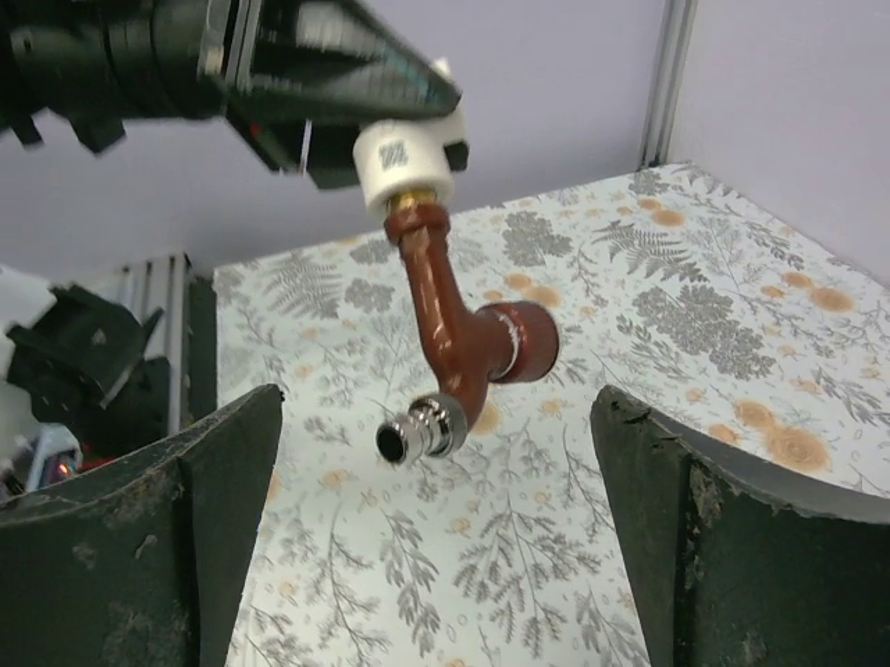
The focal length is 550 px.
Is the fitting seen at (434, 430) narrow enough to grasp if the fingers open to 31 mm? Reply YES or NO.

YES

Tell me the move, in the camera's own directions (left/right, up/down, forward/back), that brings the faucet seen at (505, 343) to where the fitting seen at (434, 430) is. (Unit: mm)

28 mm to the left; 28 mm down; 35 mm back

